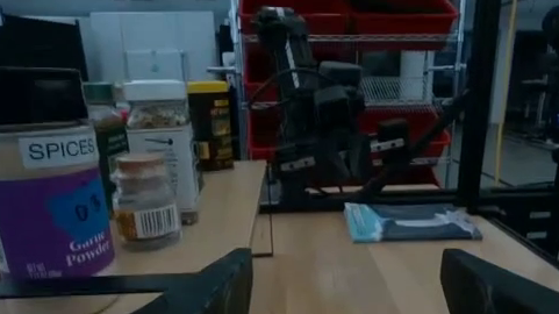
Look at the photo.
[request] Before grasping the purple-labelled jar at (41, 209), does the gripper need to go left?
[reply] yep
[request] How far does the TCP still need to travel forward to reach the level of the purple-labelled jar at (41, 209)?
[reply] approximately 0.046m
